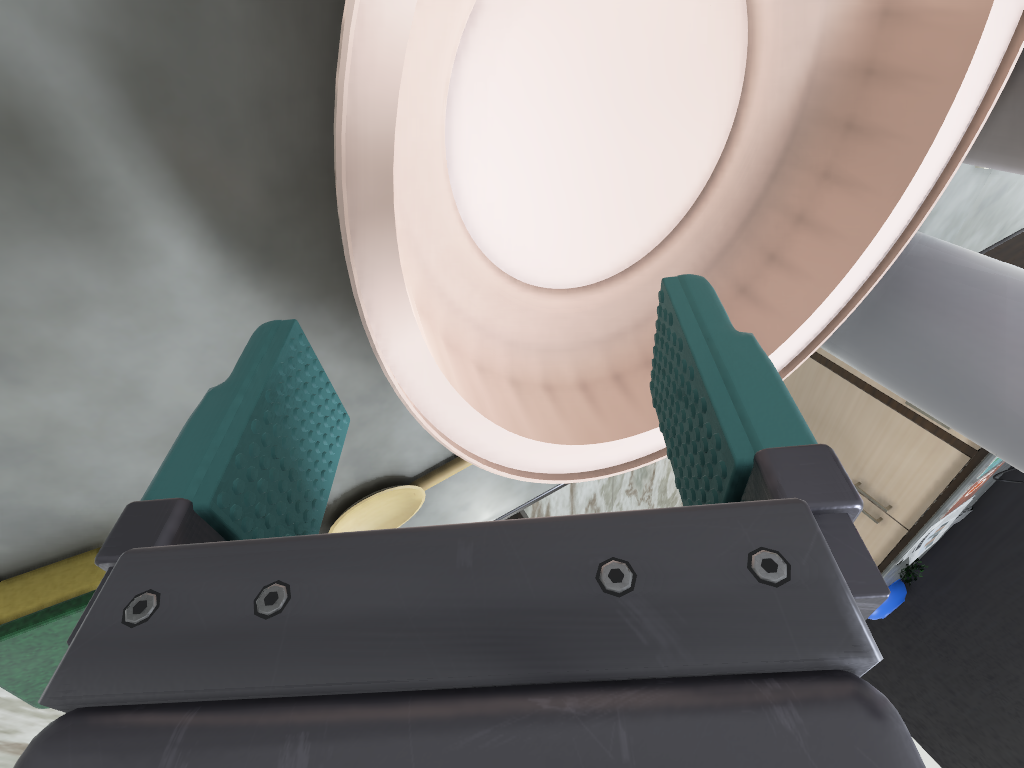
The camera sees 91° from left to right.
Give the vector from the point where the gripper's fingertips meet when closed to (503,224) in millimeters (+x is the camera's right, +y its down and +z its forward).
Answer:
(3, -69, 108)

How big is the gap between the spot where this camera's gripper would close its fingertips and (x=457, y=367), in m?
0.077

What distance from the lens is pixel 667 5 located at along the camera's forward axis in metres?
0.215

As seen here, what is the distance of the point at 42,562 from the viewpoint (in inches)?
9.01

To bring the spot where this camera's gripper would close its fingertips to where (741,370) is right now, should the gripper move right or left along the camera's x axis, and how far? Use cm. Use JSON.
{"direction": "right", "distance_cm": 4.8}

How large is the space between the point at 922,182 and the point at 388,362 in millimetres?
272

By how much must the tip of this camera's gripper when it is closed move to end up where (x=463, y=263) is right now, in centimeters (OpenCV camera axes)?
(-1.5, -4.8, 9.8)

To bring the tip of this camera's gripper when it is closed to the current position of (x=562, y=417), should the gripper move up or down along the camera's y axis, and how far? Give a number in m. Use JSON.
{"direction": "down", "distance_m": 0.024}

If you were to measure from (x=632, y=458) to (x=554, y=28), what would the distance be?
0.646 feet

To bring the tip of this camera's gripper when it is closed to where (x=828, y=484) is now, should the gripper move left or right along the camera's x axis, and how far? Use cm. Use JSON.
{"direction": "right", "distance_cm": 5.1}

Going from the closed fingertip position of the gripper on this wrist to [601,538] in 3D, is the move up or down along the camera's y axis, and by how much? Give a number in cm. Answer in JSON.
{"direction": "down", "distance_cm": 2.7}

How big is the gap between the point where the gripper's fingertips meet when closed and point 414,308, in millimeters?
52

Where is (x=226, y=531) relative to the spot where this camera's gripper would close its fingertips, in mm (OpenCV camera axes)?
(-45, 34, -41)

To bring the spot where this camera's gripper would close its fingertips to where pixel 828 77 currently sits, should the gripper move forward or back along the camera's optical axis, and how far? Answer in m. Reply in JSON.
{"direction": "forward", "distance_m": 0.119}

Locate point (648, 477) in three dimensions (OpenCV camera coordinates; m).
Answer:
(0.646, 0.442, 2.381)

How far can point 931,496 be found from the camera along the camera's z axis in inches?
69.26

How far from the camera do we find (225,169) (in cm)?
17.5

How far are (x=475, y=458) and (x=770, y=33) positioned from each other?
24.3cm

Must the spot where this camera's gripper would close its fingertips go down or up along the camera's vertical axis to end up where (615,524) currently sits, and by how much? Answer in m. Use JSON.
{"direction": "down", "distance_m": 0.025}

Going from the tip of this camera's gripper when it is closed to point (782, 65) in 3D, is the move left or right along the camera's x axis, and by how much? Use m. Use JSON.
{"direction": "right", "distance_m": 0.141}
